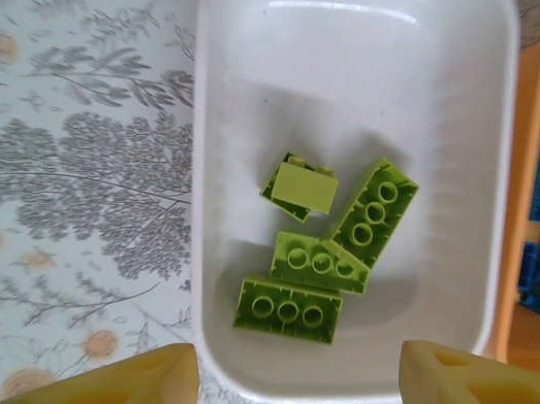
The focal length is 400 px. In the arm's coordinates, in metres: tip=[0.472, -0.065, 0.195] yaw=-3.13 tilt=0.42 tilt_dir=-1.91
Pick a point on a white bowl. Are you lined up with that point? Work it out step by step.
White bowl: at (351, 68)
Going straight down, the gripper lands at: (258, 250)
Error right in the image ≈ 0.063 m
Error up in the image ≈ 0.116 m
Image right, in the arm's axes = (cos(yaw), sin(yaw)) = (cos(-3.13), sin(-3.13)) = (-1.000, -0.012)
Image up, in the arm's axes = (-sin(yaw), cos(yaw)) = (0.012, -1.000)
Move = error right × image right + error up × image up = 0.063 × (-1.000, -0.012) + 0.116 × (0.012, -1.000) = (-0.062, -0.117) m
Target = tip + move = (0.472, -0.065) + (-0.062, -0.117) = (0.410, -0.182) m
Distance to move = √((-0.062)² + (-0.117)²) = 0.132 m
Lined up (within 0.02 m)? 0.132 ≥ 0.02, so no
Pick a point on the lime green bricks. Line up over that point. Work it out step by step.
Lime green bricks: at (321, 261)
Going straight down, the gripper lands at: (258, 250)
Error right in the image ≈ 0.041 m
Error up in the image ≈ -0.007 m
Image right, in the arm's axes = (cos(yaw), sin(yaw)) = (cos(-3.13), sin(-3.13)) = (-1.000, -0.012)
Image up, in the arm's axes = (-sin(yaw), cos(yaw)) = (0.012, -1.000)
Move = error right × image right + error up × image up = 0.041 × (-1.000, -0.012) + (-0.007) × (0.012, -1.000) = (-0.041, 0.007) m
Target = tip + move = (0.472, -0.065) + (-0.041, 0.007) = (0.431, -0.058) m
Distance to move = √((-0.041)² + 0.007²) = 0.042 m
Lined up to begin with (within 0.02 m)? 0.042 ≥ 0.02, so no
